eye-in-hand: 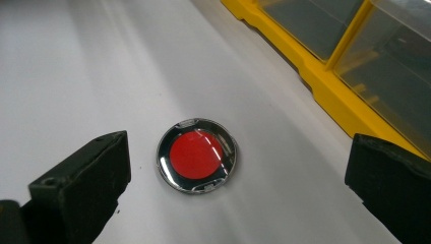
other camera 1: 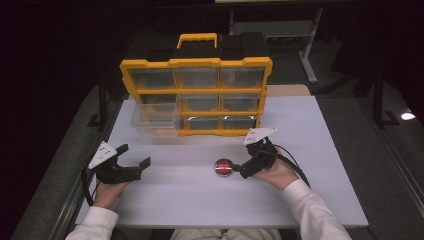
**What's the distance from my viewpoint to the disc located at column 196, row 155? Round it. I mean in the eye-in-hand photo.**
The disc located at column 196, row 155 sits about 17 centimeters away.

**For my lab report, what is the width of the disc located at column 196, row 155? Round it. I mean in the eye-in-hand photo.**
It's about 6 centimeters across.

